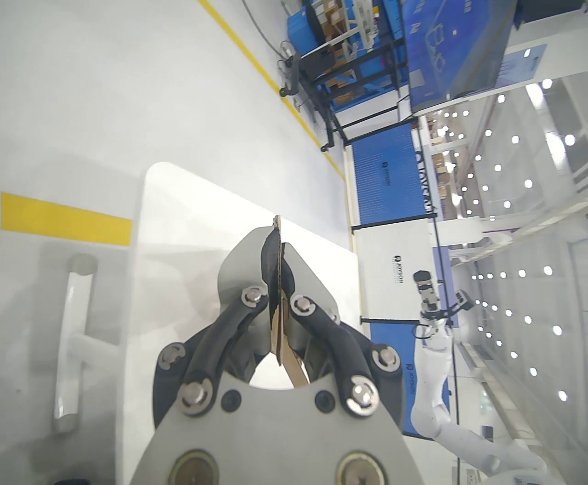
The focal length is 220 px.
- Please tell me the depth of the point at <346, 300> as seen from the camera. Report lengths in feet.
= 3
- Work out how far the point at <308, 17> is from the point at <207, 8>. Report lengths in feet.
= 5
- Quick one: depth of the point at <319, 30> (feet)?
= 8
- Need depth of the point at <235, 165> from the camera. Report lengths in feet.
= 4
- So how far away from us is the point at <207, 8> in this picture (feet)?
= 4
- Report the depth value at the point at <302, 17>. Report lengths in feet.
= 7
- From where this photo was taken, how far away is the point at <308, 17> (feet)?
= 7
